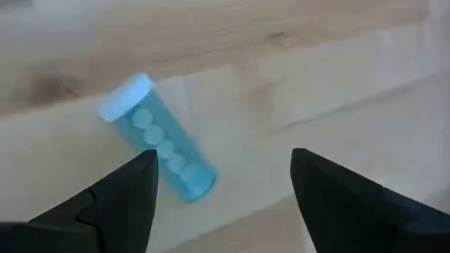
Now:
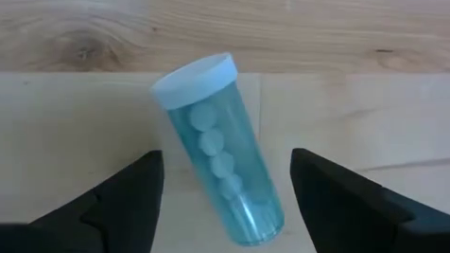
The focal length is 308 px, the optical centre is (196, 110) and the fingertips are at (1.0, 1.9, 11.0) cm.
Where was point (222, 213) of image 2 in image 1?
[172, 184]
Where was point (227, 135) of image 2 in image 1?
[164, 126]
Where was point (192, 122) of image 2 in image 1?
[134, 124]
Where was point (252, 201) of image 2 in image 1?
[194, 171]
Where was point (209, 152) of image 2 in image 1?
[151, 142]
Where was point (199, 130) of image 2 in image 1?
[140, 128]
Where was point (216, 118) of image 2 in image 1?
[153, 117]
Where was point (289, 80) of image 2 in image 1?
[207, 75]
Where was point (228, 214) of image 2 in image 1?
[177, 184]
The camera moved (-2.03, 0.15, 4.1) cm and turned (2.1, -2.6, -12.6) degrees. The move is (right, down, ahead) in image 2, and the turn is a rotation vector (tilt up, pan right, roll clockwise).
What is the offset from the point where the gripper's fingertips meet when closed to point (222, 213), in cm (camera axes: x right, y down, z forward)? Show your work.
In image 1: (172, 184)
Lens distortion: small
Without the rotation = (172, 184) rotated by (-2.1, 2.6, 12.6) degrees = (169, 190)
Shift in x = 169 - 222 = -53 px
Pixels from centre = 169 - 196 = -27 px
Depth = (focal length · move right - pixels from centre · move ahead) / shift = (308 · (-2.03) - (-27) · 4.1) / (-53) = (-625.24 - (-110.7)) / (-53) = -514.54 / (-53) = 9.7 cm
Right of the camera = (x - centre x) · depth / focal length = (222 - 196) · 9.7 / 308 = 0.8 cm
Down from the camera = (y - centre y) · depth / focal length = (213 - 110) · 9.7 / 308 = 3.2 cm
Offset = (right, down, depth) - fingertips = (0.8, 3.2, 9.7) - (1.0, 1.9, 11.0) = (-0.2, 1.3, -1.3) cm
Between the fingers? yes
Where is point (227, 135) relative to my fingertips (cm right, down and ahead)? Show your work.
In image 1: (164, 126)
Lens distortion: small
Without the rotation = (164, 126) rotated by (-2.1, 2.6, 12.6) degrees = (174, 131)
Shift in x = 174 - 227 = -53 px
Pixels from centre = 174 - 196 = -22 px
Depth = (focal length · move right - pixels from centre · move ahead) / shift = (308 · (-2.03) - (-22) · 4.1) / (-53) = (-625.24 - (-90.2)) / (-53) = -535.04 / (-53) = 10.1 cm
Right of the camera = (x - centre x) · depth / focal length = (227 - 196) · 10.1 / 308 = 1.0 cm
Down from the camera = (y - centre y) · depth / focal length = (135 - 110) · 10.1 / 308 = 0.8 cm
Offset = (right, down, depth) - fingertips = (1.0, 0.8, 10.1) - (1.0, 1.9, 11.0) = (0.0, -1.1, -0.9) cm
Between the fingers? maybe
